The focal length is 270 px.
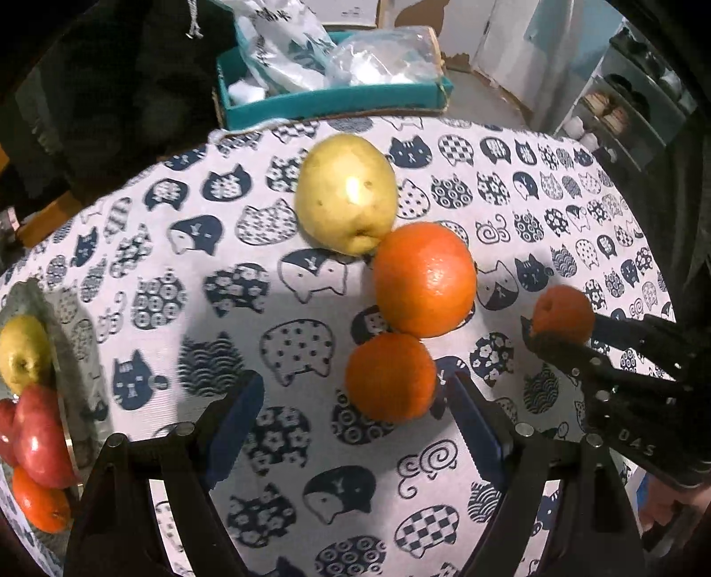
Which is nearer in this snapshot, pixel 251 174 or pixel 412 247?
pixel 412 247

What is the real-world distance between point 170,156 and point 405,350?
74.2cm

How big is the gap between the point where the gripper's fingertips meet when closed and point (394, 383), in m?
0.02

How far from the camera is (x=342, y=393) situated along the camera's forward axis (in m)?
0.15

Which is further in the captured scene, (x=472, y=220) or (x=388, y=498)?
(x=472, y=220)

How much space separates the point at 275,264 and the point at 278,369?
6.4 cm

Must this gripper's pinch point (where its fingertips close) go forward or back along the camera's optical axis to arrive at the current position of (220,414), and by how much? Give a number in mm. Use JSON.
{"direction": "back", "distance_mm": 53}

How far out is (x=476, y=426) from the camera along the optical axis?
0.08 meters

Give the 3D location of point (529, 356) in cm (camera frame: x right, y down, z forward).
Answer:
(13.1, 4.2, 17.1)

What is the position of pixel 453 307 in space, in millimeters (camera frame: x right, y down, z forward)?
(47, 4, 124)

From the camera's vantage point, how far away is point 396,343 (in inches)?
4.91

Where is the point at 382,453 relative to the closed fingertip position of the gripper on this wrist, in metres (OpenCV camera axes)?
(0.017, 0.052, 0.005)

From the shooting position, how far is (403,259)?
0.12 meters

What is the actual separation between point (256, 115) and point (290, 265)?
0.813 ft

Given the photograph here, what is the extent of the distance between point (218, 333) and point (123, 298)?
77 millimetres

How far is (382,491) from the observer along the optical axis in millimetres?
126

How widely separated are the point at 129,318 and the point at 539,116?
5.268 feet

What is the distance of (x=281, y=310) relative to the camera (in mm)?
155

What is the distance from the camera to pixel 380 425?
0.14 metres

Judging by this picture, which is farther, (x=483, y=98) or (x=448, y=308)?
(x=483, y=98)

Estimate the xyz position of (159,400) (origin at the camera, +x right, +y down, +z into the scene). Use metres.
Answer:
(-0.106, 0.055, 0.114)

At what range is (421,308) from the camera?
0.402 ft

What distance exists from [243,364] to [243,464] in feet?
0.18

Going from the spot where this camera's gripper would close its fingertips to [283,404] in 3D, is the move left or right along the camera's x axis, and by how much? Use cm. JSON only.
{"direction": "left", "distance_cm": 3.7}

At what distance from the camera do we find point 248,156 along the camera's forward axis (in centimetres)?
18.1

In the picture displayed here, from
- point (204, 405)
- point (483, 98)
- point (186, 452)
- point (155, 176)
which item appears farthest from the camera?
point (483, 98)

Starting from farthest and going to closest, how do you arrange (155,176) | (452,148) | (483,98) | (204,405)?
(483,98) → (452,148) → (155,176) → (204,405)
